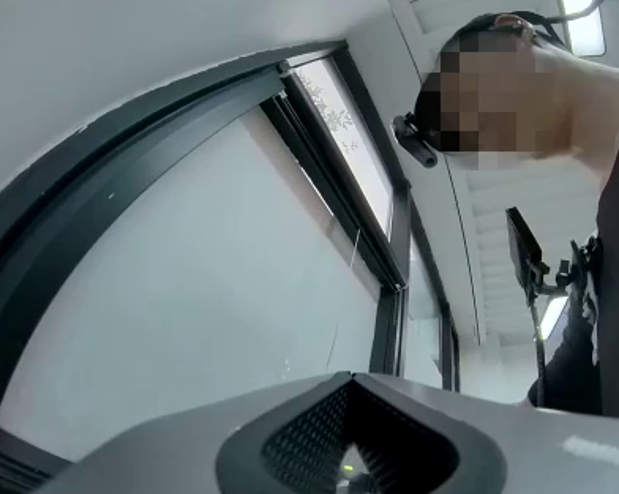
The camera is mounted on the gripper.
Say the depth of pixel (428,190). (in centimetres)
165.4

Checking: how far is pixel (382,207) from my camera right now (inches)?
57.5

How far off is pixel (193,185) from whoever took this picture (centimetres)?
40.0

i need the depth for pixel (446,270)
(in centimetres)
218.4

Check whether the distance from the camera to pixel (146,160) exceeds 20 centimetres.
yes

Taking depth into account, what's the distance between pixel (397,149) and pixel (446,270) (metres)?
1.401

